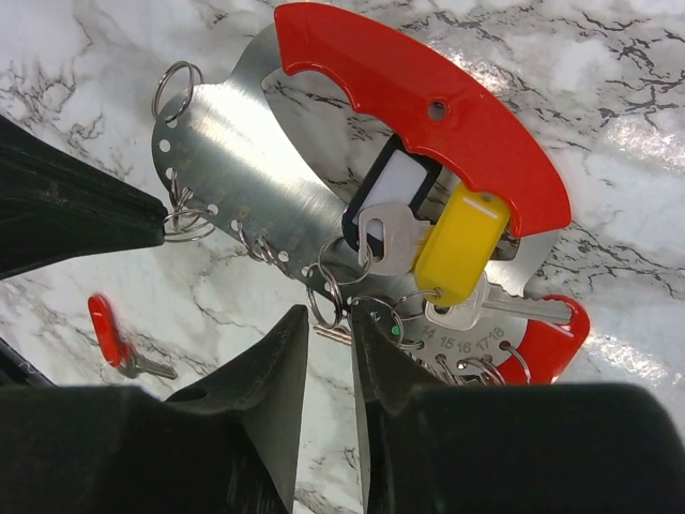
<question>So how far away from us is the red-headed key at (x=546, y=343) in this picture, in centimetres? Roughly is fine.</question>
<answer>Approximately 15 cm.</answer>
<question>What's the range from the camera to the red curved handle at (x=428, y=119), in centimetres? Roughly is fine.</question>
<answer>Depth: 13 cm.</answer>
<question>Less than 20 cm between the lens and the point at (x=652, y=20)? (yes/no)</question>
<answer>Yes</answer>
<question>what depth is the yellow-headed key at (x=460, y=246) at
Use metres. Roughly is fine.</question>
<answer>0.14 m or so.</answer>
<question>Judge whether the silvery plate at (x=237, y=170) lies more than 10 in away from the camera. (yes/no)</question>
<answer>No</answer>
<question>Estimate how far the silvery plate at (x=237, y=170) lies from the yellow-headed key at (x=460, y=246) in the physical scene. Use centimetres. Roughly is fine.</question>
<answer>approx 8 cm</answer>
